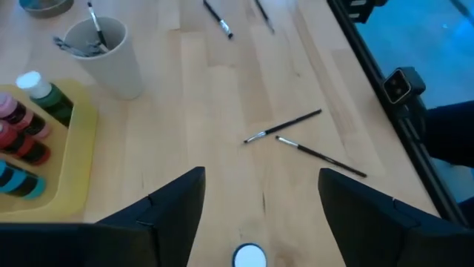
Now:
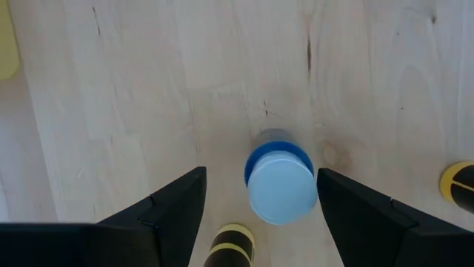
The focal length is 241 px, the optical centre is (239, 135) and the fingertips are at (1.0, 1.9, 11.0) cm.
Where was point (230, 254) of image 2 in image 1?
out of view
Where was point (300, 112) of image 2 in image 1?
[261, 235]
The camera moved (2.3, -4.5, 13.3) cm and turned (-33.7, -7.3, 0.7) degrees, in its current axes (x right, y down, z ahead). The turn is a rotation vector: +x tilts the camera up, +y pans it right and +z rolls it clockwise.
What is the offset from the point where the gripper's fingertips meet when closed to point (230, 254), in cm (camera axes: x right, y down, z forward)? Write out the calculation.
Same point in image 1: out of view, so can't triangulate
Depth by eye: about 15.9 cm
Right of the camera = (x - centre x) * depth / focal length = (230 - 239) * 15.9 / 241 = -0.6 cm
Down from the camera = (y - centre y) * depth / focal length = (254 - 135) * 15.9 / 241 = 7.9 cm
From the fingertips = (right, down, depth) - fingertips = (-0.6, 7.9, 15.9) - (1.0, 1.9, 11.0) = (-1.6, 6.0, 4.9) cm
Between the fingers? no
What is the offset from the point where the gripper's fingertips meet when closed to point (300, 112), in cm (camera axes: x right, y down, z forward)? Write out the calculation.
Same point in image 1: (261, 235)
Lens distortion: small
With the camera's turn undone = (261, 235) rotated by (33.7, 7.3, -0.7) degrees = (291, 87)
Parallax in y = 87 - 112 = -25 px
Pixels from centre = 87 - 135 = -48 px
Depth = (focal length * move down - pixels from centre * move ahead) / parallax = (241 * (-4.5) - (-48) * 13.3) / (-25) = (-1084.5 - (-638.4)) / (-25) = -446.1 / (-25) = 17.8 cm
Right of the camera = (x - centre x) * depth / focal length = (300 - 239) * 17.8 / 241 = 4.5 cm
Down from the camera = (y - centre y) * depth / focal length = (112 - 135) * 17.8 / 241 = -1.7 cm
From the fingertips = (right, down, depth) - fingertips = (4.5, -1.7, 17.8) - (1.0, 1.9, 11.0) = (3.5, -3.6, 6.8) cm
Between the fingers? no
